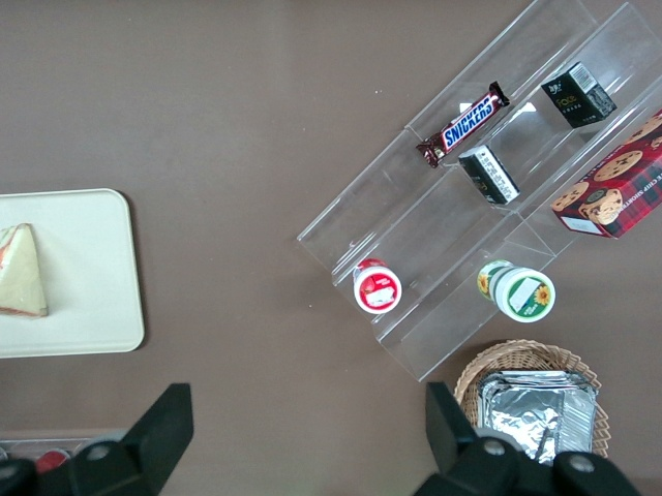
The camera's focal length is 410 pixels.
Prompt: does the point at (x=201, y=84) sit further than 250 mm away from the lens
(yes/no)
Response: Yes.

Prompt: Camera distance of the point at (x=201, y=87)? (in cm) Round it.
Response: 59

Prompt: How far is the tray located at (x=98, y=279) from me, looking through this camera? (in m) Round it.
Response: 0.64

